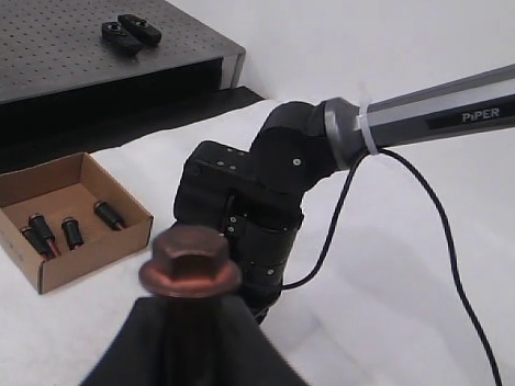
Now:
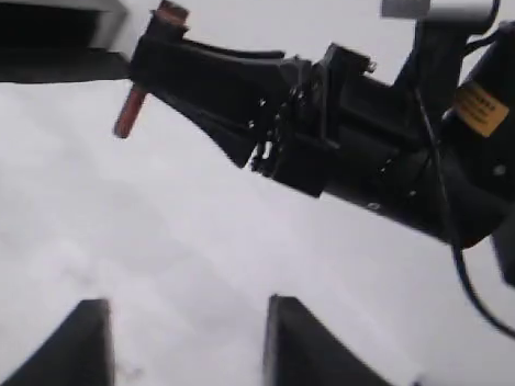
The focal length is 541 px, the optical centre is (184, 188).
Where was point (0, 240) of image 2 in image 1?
hidden
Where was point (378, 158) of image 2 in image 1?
moved
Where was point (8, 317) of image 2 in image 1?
hidden
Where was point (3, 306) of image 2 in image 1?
hidden
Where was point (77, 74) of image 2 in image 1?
[213, 112]
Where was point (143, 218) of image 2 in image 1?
hidden
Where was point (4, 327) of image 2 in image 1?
hidden
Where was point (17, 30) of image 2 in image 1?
[162, 90]
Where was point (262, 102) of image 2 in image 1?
moved
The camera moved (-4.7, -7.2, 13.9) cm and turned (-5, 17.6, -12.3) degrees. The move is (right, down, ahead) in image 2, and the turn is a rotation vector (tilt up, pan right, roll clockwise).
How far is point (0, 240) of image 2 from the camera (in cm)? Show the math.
In image 1: hidden, so can't triangulate
Depth: about 53.2 cm
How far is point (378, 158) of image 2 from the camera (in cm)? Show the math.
In image 1: it moved, so can't triangulate
Depth: about 28.1 cm
